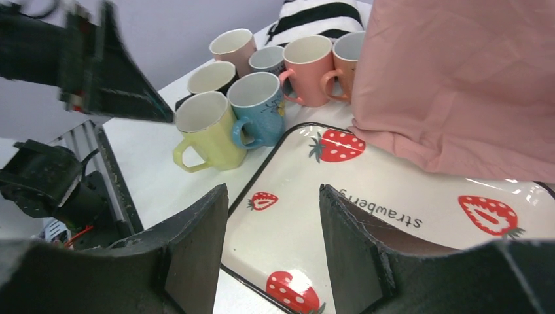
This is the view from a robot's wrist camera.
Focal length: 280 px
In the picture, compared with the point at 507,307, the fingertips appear higher.
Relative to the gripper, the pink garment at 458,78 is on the right.
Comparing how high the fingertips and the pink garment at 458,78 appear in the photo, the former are lower.
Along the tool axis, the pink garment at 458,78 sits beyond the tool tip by 22.0 cm.
